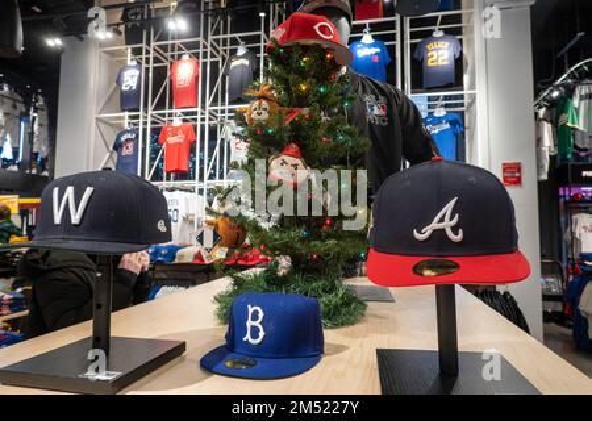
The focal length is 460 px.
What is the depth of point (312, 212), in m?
1.042
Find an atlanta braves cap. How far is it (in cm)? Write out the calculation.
Position in the image: (444, 228)
Edge pixels: (372, 224), (517, 233)
Size in pixels = √((517 − 372)² + (233 − 224)²) = 145 px
Real size ≈ 18.9 cm
Distance from the camera = focal length × real size ÷ size in pixels = 460 × 18.9 ÷ 145 = 60.0 cm
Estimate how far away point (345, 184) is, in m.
1.043
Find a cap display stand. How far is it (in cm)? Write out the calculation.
Position in the image: (446, 363)
Edge pixels: (376, 353), (536, 388)
Size in pixels = √((536 − 376)² + (388 − 353)²) = 164 px
Real size ≈ 23.3 cm
Distance from the camera = focal length × real size ÷ size in pixels = 460 × 23.3 ÷ 164 = 65.4 cm
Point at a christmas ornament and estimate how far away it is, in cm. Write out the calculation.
Position in the image: (288, 166)
Edge pixels: (283, 150), (296, 186)
Size in pixels = √((296 − 283)² + (186 − 150)²) = 38 px
Real size ≈ 8.0 cm
Distance from the camera = focal length × real size ÷ size in pixels = 460 × 8.0 ÷ 38 = 96.8 cm
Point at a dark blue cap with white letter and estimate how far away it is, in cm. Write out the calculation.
Position in the image: (269, 337)
Edge pixels: (200, 363), (320, 317)
Size in pixels = √((320 − 200)² + (363 − 317)²) = 129 px
Real size ≈ 20.6 cm
Distance from the camera = focal length × real size ÷ size in pixels = 460 × 20.6 ÷ 129 = 73.5 cm
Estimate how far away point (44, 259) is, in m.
1.061
